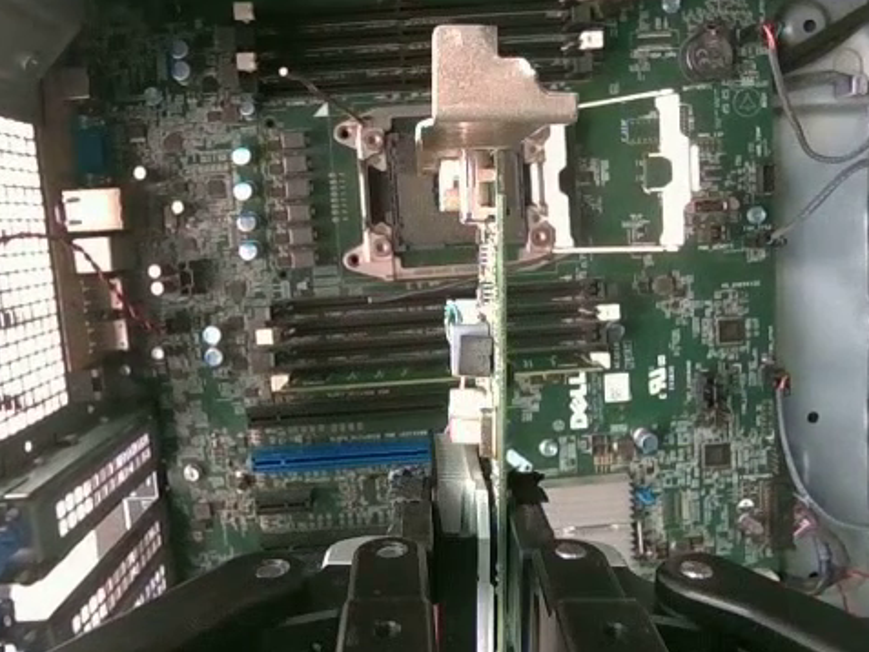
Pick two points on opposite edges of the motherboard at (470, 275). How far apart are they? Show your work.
True size: about 28.6 cm
Edges: (136, 288), (773, 264)
Size in the image = sqrt((773 - 136)^2 + (288 - 264)^2) = 637 px
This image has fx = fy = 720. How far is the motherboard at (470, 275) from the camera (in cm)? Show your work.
Distance = focal length * true size / size in the image = 720 * 28.6 / 637 = 32.3 cm
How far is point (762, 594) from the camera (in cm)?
9.5
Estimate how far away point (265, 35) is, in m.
0.307
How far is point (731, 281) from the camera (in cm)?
32.5
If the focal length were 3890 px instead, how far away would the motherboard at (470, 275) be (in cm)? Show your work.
Distance = focal length * true size / size in the image = 3890 * 28.6 / 637 = 174.7 cm
